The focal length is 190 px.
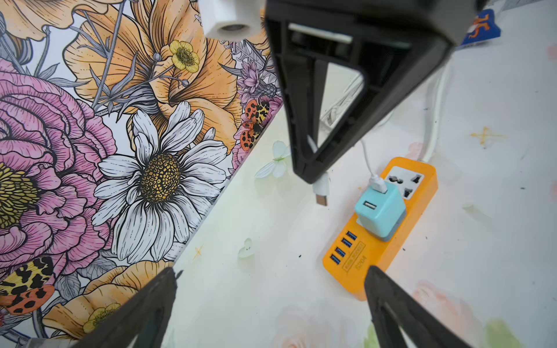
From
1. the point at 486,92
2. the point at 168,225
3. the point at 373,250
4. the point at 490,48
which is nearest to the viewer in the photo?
the point at 373,250

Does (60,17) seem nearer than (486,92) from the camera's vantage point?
No

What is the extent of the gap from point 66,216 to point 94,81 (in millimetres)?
228

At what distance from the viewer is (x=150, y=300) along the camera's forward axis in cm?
7.7

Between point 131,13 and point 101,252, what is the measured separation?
1.415ft

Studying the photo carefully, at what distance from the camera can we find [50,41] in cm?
30.5

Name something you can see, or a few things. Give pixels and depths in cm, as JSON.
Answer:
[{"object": "connector", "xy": [321, 192], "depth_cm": 11.3}]

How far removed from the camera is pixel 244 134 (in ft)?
1.85

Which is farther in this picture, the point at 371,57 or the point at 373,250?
the point at 373,250

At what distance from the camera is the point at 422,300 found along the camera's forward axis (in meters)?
0.19

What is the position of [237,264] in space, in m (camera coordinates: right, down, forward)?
(-0.061, 0.158, 0.341)

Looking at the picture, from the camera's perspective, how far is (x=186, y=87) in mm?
443

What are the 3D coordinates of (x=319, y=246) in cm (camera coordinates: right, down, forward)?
(6.6, 10.3, 27.5)

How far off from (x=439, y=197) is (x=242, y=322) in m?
0.30

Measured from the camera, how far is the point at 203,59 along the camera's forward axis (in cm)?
45.8

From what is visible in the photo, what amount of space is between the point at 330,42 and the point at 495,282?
0.24 m

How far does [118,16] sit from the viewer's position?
35.1 centimetres

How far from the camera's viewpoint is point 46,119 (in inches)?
12.37
